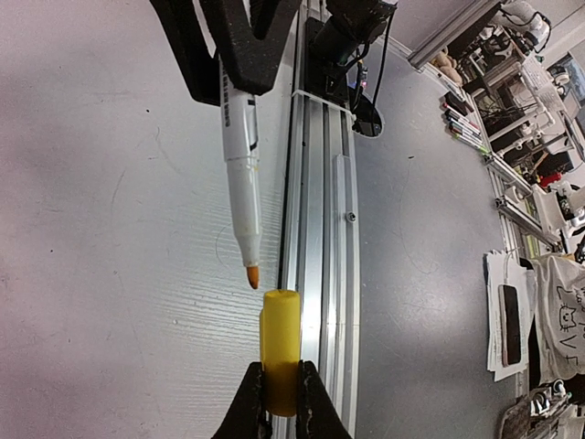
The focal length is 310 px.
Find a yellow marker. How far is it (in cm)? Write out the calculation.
Location: (281, 311)
Endpoints: (260, 353), (299, 353)
Apparent span = 299 − 260 = 39 px
Actual span ≈ 1.1 cm
Distance from the camera = focal length × actual span / apparent span = 310 × 1.1 / 39 = 8.7 cm
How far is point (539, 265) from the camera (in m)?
0.690
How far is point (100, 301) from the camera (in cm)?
21.9
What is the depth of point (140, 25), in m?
0.334
